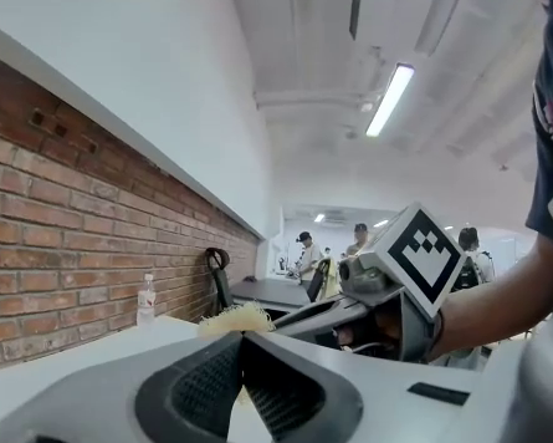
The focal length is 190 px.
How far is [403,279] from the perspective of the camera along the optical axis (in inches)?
4.66

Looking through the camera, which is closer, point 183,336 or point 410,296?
point 410,296

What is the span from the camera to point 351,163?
11.645ft

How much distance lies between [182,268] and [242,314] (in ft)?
3.118

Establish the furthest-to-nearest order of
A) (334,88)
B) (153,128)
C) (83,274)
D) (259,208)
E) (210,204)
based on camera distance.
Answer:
(259,208) → (334,88) → (210,204) → (153,128) → (83,274)

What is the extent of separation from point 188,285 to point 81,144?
91.3 centimetres

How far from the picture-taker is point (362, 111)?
199.0cm

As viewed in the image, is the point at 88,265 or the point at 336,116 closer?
the point at 88,265

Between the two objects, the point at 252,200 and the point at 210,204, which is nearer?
the point at 210,204

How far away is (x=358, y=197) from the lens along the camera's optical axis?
3.502 m

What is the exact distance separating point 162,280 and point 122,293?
251mm

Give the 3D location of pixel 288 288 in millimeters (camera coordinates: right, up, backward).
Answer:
(171, -826, -2282)

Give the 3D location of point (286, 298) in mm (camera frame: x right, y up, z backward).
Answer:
(108, -707, -1677)

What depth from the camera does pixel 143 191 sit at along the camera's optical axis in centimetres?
64.2

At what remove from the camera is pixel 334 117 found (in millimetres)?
2674

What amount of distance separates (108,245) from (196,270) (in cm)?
70.0

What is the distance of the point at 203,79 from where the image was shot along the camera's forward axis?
31.53 inches

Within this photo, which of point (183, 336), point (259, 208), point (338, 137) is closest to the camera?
point (183, 336)

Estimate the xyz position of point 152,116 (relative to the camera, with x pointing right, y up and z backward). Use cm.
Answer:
(-38.7, 35.8, -49.5)

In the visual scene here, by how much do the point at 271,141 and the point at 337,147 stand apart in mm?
1281

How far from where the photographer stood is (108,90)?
31.4 cm

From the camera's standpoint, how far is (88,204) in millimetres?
397

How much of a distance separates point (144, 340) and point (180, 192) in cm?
73.4
